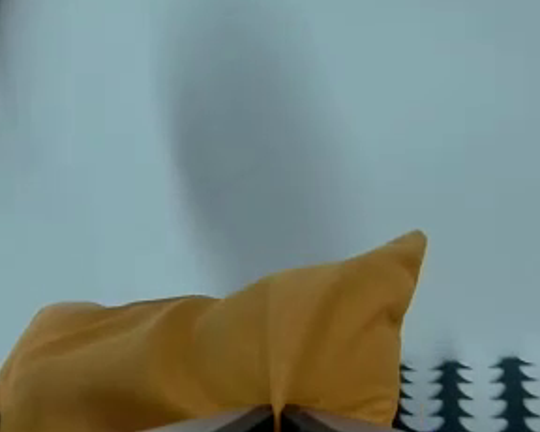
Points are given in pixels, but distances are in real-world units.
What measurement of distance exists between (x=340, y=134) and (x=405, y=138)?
0.230 ft

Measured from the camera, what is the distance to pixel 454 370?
0.790 feet

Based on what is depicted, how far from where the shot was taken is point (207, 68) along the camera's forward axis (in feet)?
1.297

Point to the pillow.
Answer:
(231, 337)

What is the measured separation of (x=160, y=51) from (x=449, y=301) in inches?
21.39

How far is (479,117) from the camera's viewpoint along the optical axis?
22.3 cm

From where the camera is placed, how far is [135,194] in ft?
1.906

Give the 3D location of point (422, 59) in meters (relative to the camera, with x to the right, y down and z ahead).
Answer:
(0.140, -0.154, 0.243)

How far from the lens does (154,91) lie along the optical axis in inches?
18.46

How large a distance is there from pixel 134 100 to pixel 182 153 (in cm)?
16.8

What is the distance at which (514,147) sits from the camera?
20.7 centimetres

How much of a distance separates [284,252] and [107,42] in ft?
1.857

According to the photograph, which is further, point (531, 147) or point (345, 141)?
point (345, 141)

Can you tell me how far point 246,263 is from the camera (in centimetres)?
42.5

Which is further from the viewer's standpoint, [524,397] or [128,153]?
[128,153]

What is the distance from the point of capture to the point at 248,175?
15.52 inches

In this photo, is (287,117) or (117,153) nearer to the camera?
(287,117)

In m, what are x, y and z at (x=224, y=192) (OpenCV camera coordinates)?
(-0.068, -0.036, 0.428)
